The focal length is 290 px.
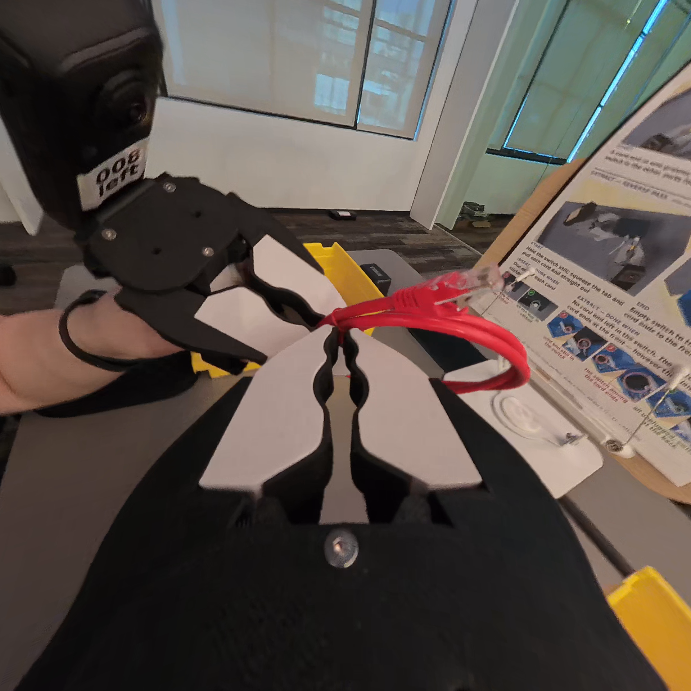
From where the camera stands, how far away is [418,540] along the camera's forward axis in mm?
51

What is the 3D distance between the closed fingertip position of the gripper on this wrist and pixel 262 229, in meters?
0.078

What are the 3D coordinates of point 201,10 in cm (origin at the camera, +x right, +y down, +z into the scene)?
(-93.0, -215.5, 186.5)

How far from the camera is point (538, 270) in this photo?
0.366m

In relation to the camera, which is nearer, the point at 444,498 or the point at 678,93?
the point at 444,498

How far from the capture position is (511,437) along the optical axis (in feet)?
1.455

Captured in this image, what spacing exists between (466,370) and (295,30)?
9.518 ft

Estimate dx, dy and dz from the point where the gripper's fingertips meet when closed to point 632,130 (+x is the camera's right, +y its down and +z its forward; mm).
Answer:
(315, -228, 171)

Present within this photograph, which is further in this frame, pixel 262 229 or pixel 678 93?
pixel 678 93

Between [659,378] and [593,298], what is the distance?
0.322 feet

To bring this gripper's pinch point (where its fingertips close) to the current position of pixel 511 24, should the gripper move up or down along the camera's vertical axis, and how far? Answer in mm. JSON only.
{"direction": "up", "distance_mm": 2699}

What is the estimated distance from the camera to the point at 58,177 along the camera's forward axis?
0.357 ft

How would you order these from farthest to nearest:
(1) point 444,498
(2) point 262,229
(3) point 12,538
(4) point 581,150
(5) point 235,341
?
(4) point 581,150
(3) point 12,538
(2) point 262,229
(5) point 235,341
(1) point 444,498

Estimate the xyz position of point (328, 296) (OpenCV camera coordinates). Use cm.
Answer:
(-1.0, -2.8, 16.7)

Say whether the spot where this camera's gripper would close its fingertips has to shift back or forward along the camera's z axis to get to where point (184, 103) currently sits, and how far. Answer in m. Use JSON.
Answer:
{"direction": "forward", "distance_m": 1.915}

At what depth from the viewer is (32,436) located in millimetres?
319

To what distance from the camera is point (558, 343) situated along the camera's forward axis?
341 millimetres

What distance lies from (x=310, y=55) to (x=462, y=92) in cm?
143.5

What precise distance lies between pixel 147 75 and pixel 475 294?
0.433 feet

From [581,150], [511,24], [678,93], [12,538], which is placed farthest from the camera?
[581,150]

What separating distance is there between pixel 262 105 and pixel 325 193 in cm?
85.8

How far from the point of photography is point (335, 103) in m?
2.525

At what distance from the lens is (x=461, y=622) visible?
0.042 m

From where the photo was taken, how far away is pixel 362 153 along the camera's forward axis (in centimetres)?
284.6

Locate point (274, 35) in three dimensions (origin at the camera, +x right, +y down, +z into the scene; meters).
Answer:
(-0.516, -2.238, 2.095)

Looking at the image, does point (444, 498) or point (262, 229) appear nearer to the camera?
point (444, 498)

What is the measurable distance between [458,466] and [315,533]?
36mm
